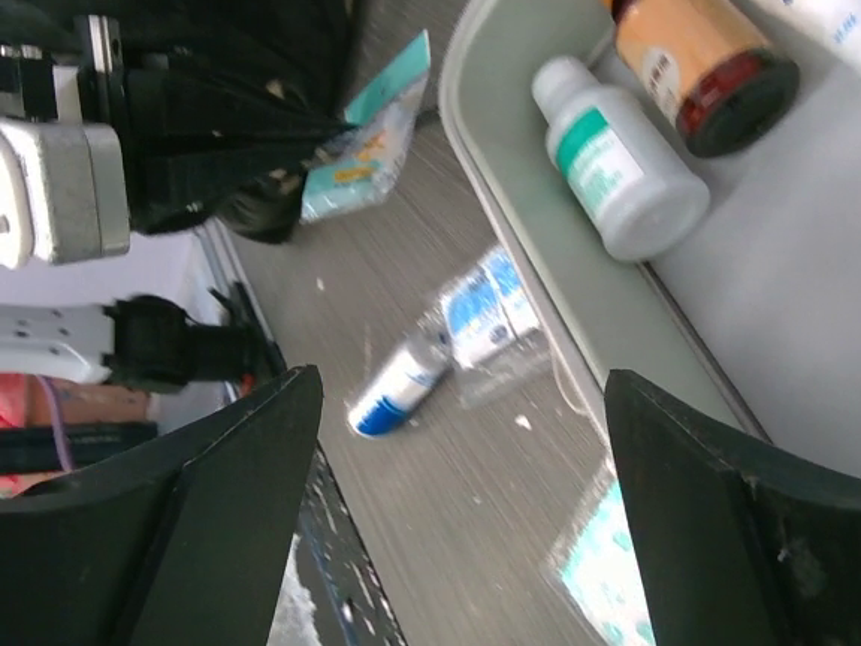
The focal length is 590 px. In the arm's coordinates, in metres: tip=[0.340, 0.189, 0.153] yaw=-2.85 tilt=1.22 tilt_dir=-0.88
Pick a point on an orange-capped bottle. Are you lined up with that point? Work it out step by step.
Orange-capped bottle: at (709, 69)
Going straight down, the gripper lands at: (709, 390)
Offset right in the image: about 0.032 m
Offset up in the image: about 0.109 m
Image right, in the arm's axes = (cos(yaw), sin(yaw)) = (cos(-2.85), sin(-2.85)) = (-0.958, -0.287)
Image up, in the arm's axes = (-sin(yaw), cos(yaw)) = (0.287, -0.958)
Move = offset right * image right + offset up * image up = 0.032 * (-0.958, -0.287) + 0.109 * (0.287, -0.958) = (0.001, -0.114) m
New position = tip + move = (0.340, 0.189) + (0.001, -0.114) = (0.341, 0.075) m
Distance to move = sqrt(0.001^2 + (-0.114)^2) = 0.114 m
Lined up (within 0.02 m)? 0.114 >= 0.02, so no
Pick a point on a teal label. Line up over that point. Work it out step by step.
Teal label: at (592, 159)
Going straight down, the gripper lands at: (709, 390)
Offset right in the image: about -0.020 m
Offset up in the image: about 0.094 m
Image right, in the arm's axes = (cos(yaw), sin(yaw)) = (cos(-2.85), sin(-2.85)) = (-0.958, -0.287)
Image up, in the arm's axes = (-sin(yaw), cos(yaw)) = (0.287, -0.958)
Move = offset right * image right + offset up * image up = -0.020 * (-0.958, -0.287) + 0.094 * (0.287, -0.958) = (0.046, -0.084) m
New position = tip + move = (0.340, 0.189) + (0.046, -0.084) = (0.386, 0.105) m
Distance to move = sqrt(0.046^2 + (-0.084)^2) = 0.096 m
Lined up to begin with (within 0.02 m)? 0.096 >= 0.02, so no
